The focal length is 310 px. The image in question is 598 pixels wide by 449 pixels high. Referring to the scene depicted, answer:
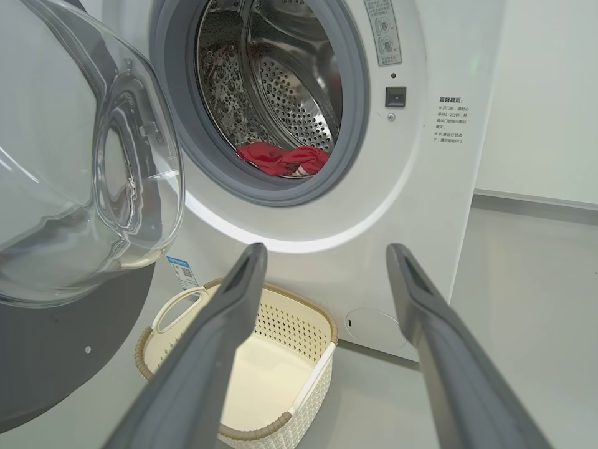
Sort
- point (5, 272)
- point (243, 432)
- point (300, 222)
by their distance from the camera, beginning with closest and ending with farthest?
point (5, 272), point (243, 432), point (300, 222)

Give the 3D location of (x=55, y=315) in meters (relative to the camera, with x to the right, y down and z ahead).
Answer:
(-0.200, 0.075, 0.256)

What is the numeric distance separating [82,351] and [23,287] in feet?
0.264

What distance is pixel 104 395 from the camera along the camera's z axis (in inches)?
21.37

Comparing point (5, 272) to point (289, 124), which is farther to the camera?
point (289, 124)

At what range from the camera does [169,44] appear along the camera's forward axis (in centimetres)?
40.3

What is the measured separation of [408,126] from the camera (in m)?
0.318

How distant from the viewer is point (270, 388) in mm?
514

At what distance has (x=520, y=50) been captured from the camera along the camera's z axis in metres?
0.635

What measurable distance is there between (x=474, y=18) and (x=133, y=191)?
32.9 centimetres

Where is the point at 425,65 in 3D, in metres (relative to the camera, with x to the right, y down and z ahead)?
(0.116, -0.147, 0.275)

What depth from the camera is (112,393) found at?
54.5 cm

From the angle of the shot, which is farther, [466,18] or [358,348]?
[358,348]

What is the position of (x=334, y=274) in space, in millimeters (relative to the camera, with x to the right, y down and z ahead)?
(54, 76, 463)

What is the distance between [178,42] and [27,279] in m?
0.346

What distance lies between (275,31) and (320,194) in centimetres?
46.6

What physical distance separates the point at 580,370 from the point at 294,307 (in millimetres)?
493

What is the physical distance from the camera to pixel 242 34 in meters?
0.664

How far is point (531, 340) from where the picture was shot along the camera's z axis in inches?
21.04

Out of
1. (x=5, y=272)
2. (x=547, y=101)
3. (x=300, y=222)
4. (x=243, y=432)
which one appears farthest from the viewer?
(x=547, y=101)

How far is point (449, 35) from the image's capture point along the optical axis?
0.819ft

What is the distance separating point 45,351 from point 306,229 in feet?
1.036
